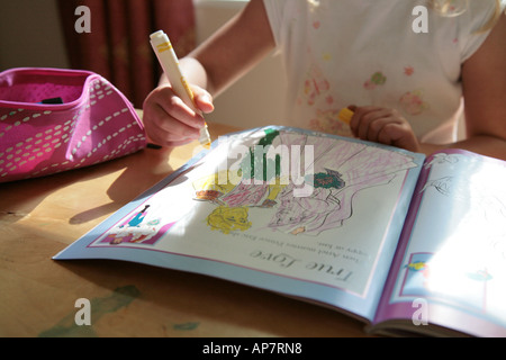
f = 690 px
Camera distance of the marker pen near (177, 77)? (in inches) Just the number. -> 25.4
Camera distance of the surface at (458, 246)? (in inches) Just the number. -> 20.1
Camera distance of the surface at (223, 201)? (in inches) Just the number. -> 22.7
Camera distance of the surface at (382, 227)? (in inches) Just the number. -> 21.1
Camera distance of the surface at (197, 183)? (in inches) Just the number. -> 24.0
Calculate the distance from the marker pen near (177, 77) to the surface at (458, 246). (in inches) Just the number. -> 11.7
